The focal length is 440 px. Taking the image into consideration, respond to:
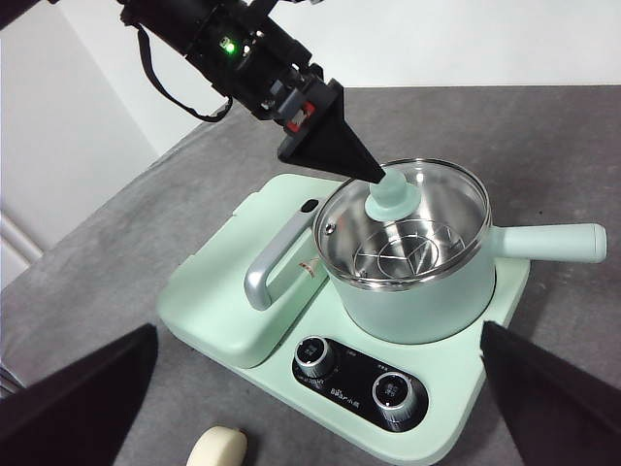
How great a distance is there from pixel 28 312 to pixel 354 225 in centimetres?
61.1

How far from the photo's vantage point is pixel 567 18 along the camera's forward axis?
63.3cm

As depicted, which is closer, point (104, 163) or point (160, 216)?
point (160, 216)

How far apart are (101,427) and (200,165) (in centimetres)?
85.2

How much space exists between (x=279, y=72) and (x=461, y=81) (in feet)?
1.89

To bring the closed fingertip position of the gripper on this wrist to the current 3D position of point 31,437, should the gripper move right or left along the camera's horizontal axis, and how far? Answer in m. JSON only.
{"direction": "left", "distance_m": 0.051}

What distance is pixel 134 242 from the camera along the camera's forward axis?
773 millimetres

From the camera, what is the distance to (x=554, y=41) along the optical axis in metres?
0.66

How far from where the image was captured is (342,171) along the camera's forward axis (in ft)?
1.16

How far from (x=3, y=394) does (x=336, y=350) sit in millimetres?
496

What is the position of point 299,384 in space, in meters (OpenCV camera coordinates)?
(-0.017, 0.141, 0.404)

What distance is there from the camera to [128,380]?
106mm

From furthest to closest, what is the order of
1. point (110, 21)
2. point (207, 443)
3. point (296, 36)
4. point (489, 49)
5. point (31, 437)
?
point (110, 21) → point (296, 36) → point (489, 49) → point (207, 443) → point (31, 437)

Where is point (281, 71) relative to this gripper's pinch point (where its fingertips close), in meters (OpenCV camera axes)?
(-0.027, -0.145, 0.193)

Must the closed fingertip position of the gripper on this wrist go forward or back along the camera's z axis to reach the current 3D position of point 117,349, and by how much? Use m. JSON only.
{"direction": "back", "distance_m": 0.019}

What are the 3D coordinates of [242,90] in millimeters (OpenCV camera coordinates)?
(-56, -103, 320)

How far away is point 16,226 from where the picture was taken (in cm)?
136.2

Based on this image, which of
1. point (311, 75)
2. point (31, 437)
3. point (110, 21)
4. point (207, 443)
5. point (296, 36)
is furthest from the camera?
point (110, 21)

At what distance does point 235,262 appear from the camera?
1.672 feet

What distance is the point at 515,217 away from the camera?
0.53 m

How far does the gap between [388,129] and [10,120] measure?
1.16m

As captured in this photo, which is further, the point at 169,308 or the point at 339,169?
the point at 169,308

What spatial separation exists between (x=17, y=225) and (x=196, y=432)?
1.23 m

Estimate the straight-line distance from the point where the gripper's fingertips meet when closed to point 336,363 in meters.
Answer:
0.30

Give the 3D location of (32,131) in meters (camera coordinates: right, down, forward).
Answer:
(-0.867, -0.304, 1.332)

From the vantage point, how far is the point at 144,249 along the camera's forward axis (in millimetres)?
746

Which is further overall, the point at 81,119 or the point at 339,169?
the point at 81,119
